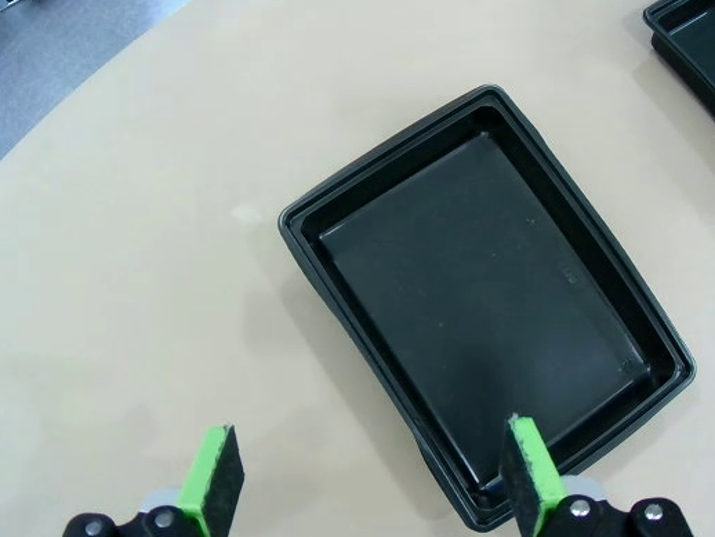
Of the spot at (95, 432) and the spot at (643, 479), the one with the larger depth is the spot at (95, 432).
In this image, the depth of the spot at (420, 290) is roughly 25.9 cm.
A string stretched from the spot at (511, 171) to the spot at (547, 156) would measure 2.8 cm.
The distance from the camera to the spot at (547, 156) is 23.8 cm.
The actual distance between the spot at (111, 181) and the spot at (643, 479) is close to 37.2 cm.
